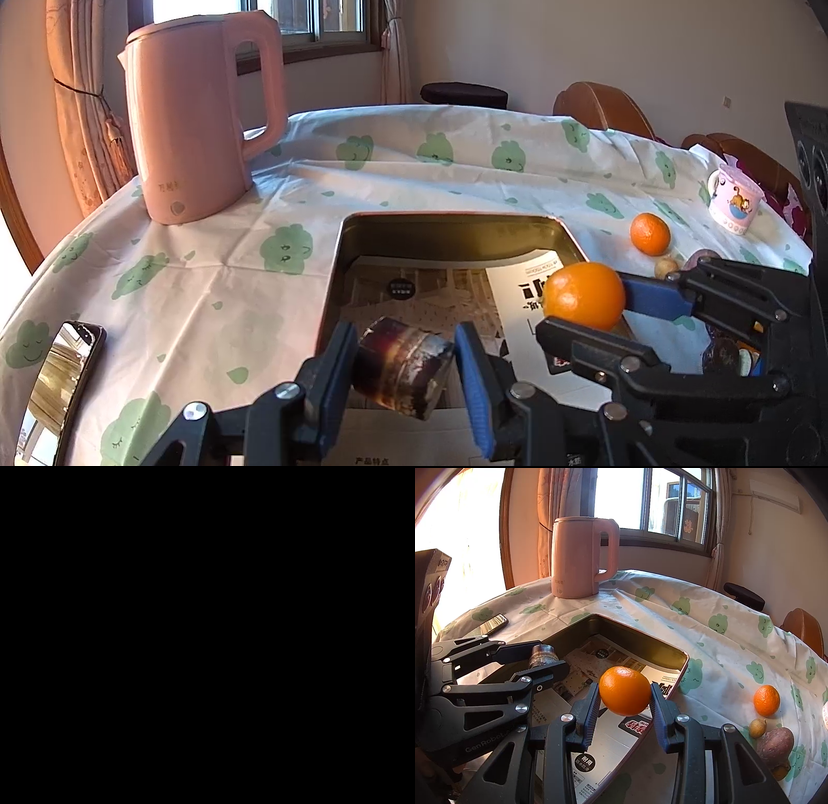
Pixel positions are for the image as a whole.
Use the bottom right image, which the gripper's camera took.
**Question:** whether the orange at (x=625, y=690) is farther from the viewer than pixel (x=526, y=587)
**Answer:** No

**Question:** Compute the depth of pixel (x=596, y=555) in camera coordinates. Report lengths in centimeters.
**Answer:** Around 36.1 centimeters

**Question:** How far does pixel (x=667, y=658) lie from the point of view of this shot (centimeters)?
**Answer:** Around 18.9 centimeters

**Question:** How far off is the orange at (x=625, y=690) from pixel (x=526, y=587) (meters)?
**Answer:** Around 0.444 meters

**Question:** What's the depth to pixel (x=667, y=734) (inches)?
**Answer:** Around 2.6 inches

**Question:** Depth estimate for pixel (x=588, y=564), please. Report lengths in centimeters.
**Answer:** Around 35.9 centimeters

